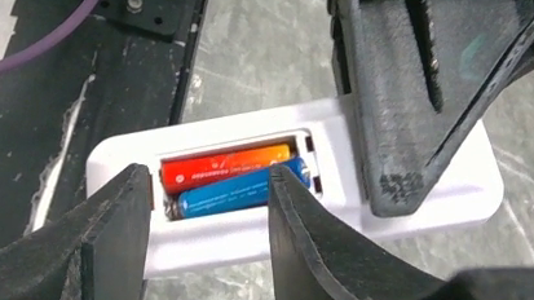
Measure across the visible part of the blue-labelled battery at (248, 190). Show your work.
Actual span ≈ 4.6 cm
Endpoints: (169, 215), (307, 172)
Apparent span = √((307 - 169)² + (215 - 172)²) = 145 px
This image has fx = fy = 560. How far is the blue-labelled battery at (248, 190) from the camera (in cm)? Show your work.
Distance from the camera = focal length · actual span / apparent span = 560 · 4.6 / 145 = 17.8 cm
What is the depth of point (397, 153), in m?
0.164
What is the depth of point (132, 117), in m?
0.387
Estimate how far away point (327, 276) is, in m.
0.077
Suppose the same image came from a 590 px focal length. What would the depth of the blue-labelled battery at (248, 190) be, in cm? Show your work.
Distance from the camera = focal length · actual span / apparent span = 590 · 4.6 / 145 = 18.7 cm
